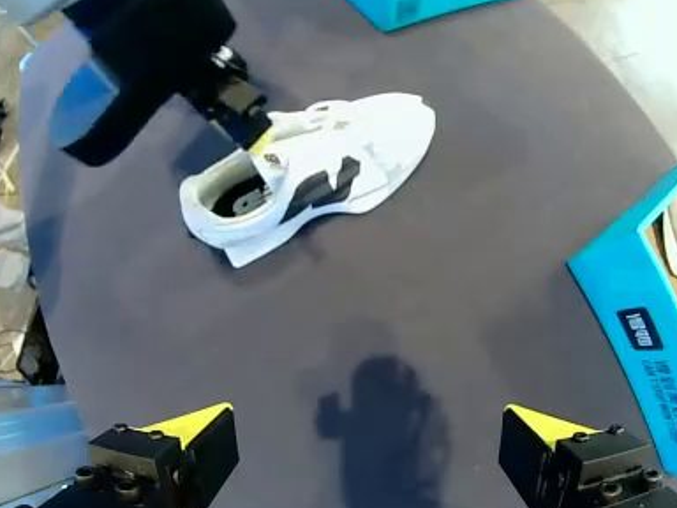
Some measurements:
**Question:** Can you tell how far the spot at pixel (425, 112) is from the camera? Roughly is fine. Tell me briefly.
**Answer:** The depth is 38 cm.

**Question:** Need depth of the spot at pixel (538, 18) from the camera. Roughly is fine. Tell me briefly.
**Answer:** Depth: 48 cm.

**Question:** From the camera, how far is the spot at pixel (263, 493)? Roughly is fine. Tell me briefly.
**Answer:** The spot at pixel (263, 493) sits about 35 cm away.

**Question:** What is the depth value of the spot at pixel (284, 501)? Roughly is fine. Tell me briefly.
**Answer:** The spot at pixel (284, 501) sits about 35 cm away.

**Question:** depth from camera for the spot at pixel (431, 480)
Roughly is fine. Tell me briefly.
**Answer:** Around 34 cm.

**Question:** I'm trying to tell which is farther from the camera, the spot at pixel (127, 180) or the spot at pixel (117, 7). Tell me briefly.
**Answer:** The spot at pixel (127, 180), I'd say.

